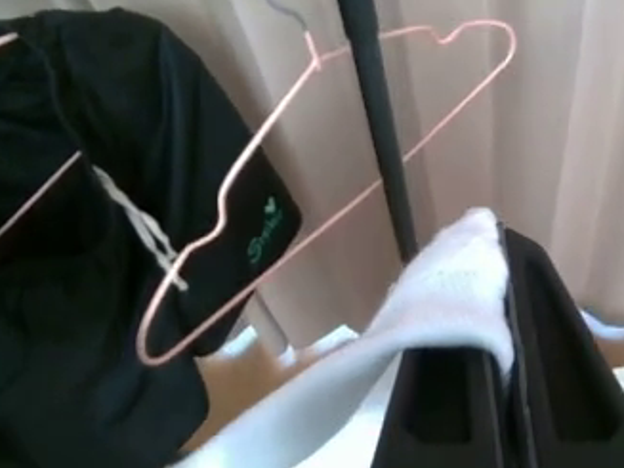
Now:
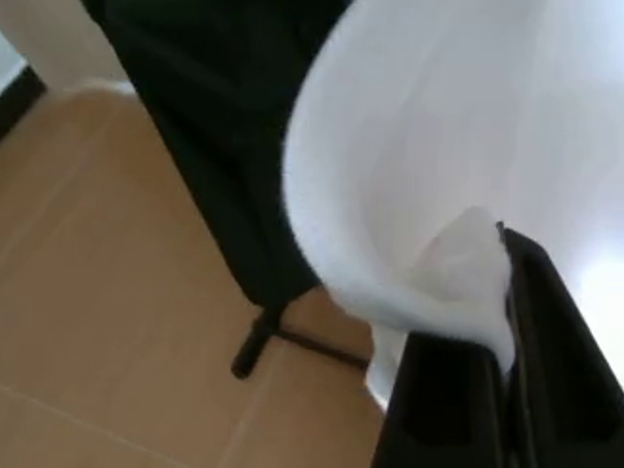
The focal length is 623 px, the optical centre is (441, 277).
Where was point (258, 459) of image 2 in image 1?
out of view
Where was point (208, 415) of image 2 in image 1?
out of view
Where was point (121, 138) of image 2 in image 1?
out of view
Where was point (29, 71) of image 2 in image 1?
out of view
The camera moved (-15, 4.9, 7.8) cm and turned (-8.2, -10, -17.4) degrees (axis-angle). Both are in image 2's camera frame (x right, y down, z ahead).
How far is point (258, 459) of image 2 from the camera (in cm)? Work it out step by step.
In image 1: out of view, so can't triangulate
Depth by eye ~ 128.2 cm
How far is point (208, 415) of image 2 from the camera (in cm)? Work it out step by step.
In image 1: out of view, so can't triangulate
Depth by eye ~ 133.5 cm
